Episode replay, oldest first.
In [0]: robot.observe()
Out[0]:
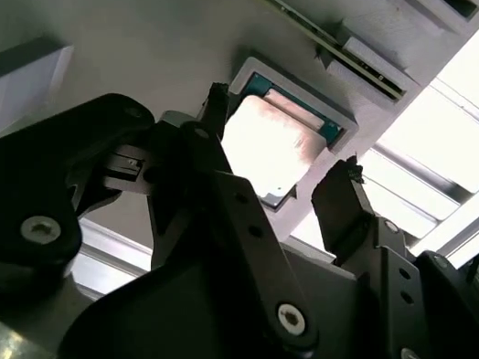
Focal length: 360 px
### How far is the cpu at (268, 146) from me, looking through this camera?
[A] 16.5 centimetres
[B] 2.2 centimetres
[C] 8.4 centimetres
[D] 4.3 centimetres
[A]

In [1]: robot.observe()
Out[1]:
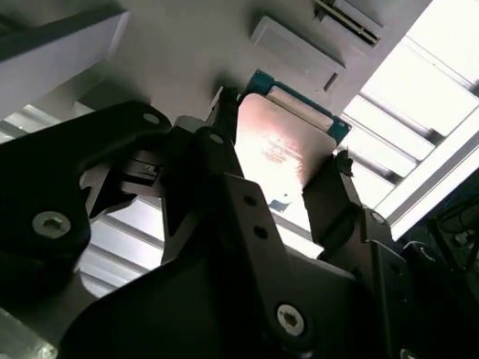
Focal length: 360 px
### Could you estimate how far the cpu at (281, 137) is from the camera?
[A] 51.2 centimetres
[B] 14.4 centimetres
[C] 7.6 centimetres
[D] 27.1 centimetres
[B]

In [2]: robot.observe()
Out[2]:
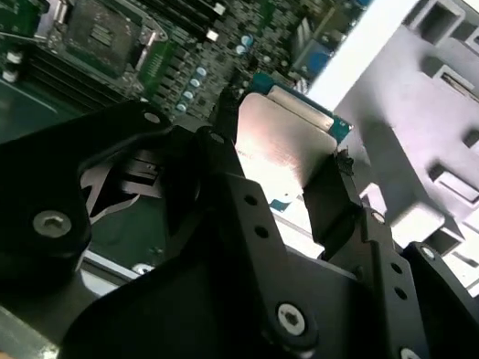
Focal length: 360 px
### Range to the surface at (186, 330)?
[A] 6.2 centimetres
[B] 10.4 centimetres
[A]

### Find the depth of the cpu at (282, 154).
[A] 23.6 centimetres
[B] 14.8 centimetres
[B]

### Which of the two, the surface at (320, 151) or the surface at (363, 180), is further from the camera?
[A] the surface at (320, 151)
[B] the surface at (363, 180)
[B]

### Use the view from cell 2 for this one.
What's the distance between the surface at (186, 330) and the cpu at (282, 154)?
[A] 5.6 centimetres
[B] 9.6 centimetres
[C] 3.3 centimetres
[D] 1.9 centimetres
[B]

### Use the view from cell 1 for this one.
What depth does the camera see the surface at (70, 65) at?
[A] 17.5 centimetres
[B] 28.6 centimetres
[A]

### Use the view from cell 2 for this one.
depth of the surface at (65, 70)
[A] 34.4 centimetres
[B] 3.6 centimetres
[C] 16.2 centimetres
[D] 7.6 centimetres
[A]

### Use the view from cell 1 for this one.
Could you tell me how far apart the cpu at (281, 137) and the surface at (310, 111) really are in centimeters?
1.6 centimetres

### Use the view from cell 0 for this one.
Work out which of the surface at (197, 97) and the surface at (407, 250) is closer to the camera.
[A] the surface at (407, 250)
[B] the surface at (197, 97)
[A]

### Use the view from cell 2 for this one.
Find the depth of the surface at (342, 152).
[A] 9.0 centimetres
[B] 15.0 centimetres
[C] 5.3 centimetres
[B]

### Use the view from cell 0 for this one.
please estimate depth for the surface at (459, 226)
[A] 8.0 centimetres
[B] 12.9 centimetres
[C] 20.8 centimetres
[C]

